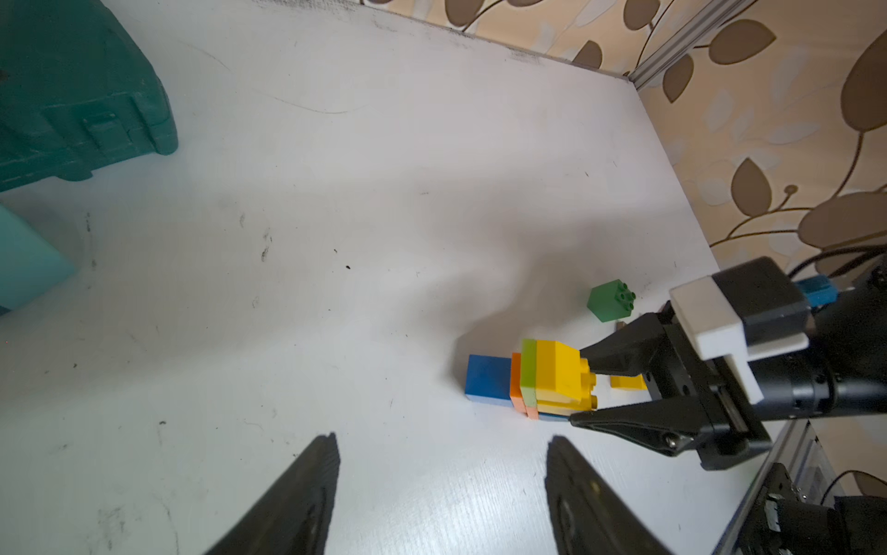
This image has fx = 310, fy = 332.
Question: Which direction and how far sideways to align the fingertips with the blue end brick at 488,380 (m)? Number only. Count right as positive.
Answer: 0.039

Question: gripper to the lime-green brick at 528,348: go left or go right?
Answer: right

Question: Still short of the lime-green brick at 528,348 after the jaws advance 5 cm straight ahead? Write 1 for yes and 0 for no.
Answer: 1

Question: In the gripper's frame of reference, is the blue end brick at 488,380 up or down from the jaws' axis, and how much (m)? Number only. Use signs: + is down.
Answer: 0.106

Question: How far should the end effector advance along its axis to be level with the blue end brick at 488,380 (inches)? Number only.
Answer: 5.4

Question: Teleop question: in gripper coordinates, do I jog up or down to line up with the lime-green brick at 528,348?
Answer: down

